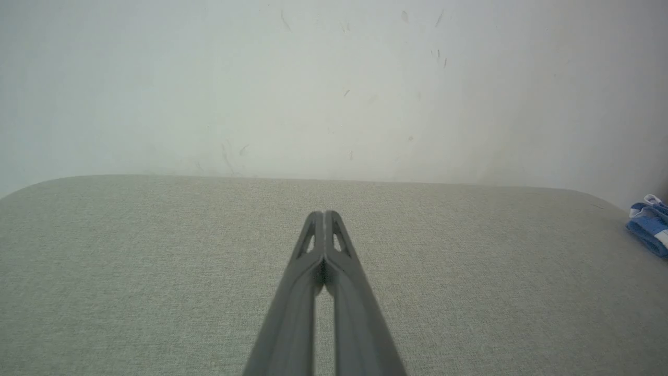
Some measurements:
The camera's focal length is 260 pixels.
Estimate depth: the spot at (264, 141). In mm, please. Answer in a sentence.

In this image, the depth of the spot at (264, 141) is roughly 516 mm.

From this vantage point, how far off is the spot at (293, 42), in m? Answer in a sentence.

Relative to the camera, the spot at (293, 42) sits at a depth of 0.43 m.

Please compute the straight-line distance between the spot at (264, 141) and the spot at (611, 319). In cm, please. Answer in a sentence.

The straight-line distance between the spot at (264, 141) and the spot at (611, 319) is 53 cm.

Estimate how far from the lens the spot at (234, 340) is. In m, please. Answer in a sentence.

From the lens, the spot at (234, 340) is about 0.18 m away.

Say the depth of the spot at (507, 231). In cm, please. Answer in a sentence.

In this image, the depth of the spot at (507, 231) is roughly 32 cm.

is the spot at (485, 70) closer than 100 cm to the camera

Yes

